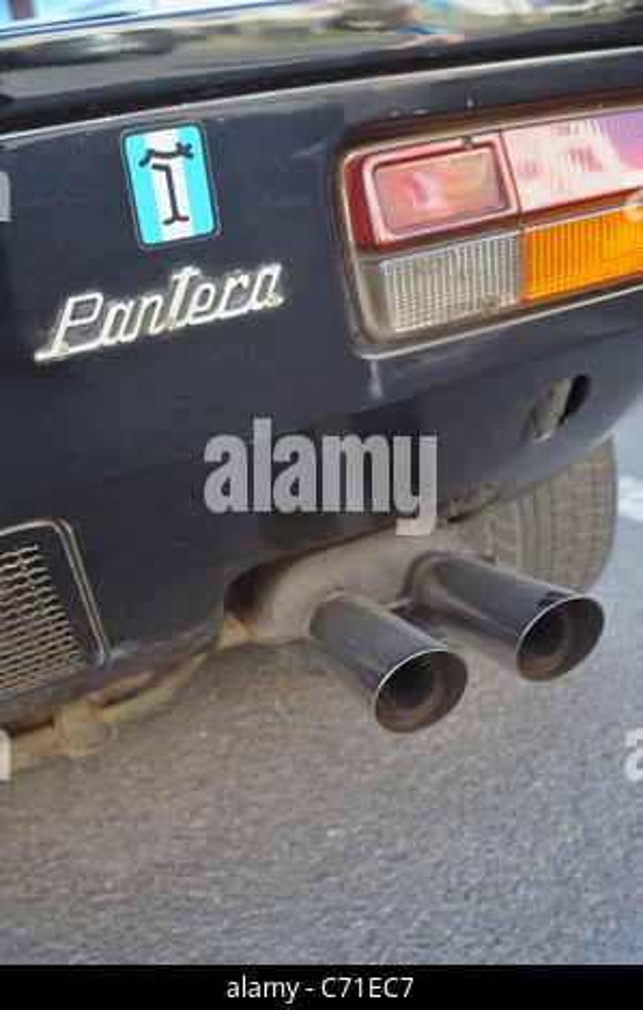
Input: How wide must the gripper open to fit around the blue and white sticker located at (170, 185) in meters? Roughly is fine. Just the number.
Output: 0.05
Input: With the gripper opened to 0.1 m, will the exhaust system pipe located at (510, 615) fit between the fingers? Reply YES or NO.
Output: YES
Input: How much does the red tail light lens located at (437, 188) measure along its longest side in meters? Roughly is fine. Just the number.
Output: 0.10
